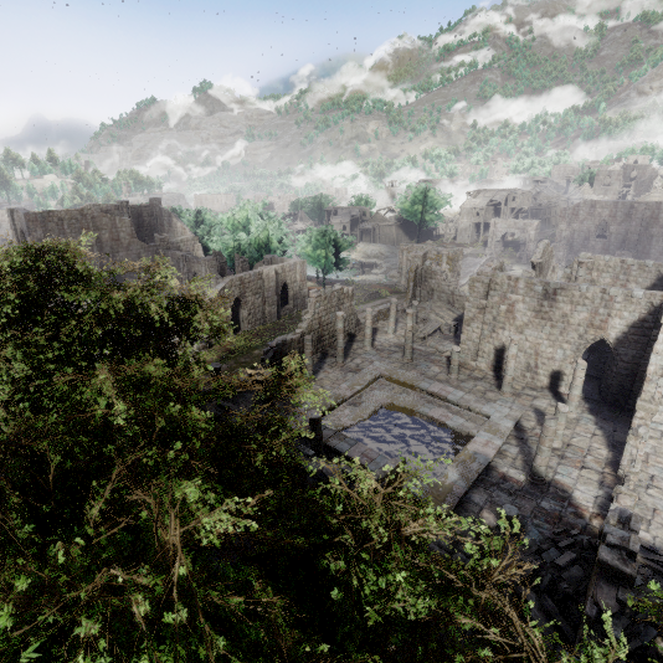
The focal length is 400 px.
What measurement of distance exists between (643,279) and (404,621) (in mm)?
33011

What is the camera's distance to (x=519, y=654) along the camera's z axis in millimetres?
4364

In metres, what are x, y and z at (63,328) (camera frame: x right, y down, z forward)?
(-7.49, -0.09, 10.82)

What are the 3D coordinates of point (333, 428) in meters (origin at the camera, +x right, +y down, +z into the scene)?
(0.09, 5.43, 22.37)

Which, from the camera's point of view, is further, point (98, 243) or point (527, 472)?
point (98, 243)

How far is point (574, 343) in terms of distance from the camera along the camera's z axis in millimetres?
24688

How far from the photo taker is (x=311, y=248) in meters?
50.1

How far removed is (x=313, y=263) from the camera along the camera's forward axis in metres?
50.9

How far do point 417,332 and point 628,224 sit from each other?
48.1m

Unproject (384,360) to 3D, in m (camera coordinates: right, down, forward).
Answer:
(3.89, 2.13, 29.65)

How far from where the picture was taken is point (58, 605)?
107 inches

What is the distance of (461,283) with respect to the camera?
5569 centimetres

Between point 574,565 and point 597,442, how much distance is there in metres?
9.24

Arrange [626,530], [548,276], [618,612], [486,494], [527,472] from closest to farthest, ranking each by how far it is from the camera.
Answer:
[618,612] → [626,530] → [486,494] → [527,472] → [548,276]

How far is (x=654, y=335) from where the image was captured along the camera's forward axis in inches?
856

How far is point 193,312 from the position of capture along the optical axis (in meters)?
14.7

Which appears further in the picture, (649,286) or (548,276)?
(548,276)

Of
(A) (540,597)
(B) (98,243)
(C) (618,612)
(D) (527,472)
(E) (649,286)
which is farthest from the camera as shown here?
(B) (98,243)

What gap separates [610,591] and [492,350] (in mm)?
19253

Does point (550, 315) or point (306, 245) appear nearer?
point (550, 315)

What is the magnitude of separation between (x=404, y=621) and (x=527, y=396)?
22.7 m

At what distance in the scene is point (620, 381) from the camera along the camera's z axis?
23717 millimetres

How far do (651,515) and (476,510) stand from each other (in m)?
6.90
